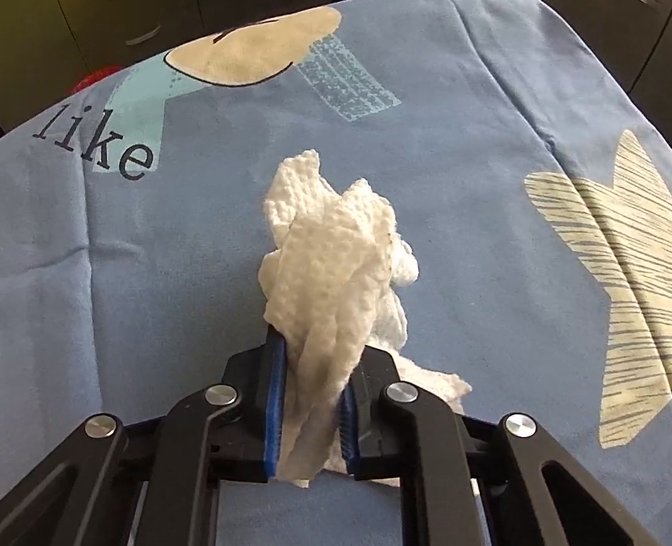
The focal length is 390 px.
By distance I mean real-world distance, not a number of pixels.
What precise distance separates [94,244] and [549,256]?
22.7 centimetres

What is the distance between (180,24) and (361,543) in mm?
1489

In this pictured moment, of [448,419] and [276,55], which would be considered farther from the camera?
[276,55]

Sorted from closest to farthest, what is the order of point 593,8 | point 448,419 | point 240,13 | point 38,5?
point 448,419, point 593,8, point 38,5, point 240,13

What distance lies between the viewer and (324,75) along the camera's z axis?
0.205 meters

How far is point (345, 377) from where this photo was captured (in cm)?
8.5

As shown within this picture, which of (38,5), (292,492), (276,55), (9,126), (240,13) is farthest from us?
(240,13)

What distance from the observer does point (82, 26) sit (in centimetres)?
85.4

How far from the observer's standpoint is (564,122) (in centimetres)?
21.5

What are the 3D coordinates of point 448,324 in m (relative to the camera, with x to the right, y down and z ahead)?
(0.048, 0.023, 0.160)

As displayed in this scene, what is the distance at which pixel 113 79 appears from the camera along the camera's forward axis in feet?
0.611

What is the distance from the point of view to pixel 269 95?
0.645 ft

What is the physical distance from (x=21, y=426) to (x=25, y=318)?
0.179 ft

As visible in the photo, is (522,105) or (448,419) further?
(522,105)

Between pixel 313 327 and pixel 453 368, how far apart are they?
0.087 metres

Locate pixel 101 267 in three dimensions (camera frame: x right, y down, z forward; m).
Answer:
(-0.111, 0.000, 0.161)

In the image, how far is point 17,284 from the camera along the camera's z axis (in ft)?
0.492

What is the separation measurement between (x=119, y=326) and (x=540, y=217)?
0.212 m

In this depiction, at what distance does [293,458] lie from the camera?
0.100 meters

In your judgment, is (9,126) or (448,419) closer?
(448,419)

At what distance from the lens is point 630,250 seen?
0.585 ft

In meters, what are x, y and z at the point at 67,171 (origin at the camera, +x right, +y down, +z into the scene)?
(-0.145, -0.051, 0.168)

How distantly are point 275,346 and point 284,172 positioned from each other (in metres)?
0.072
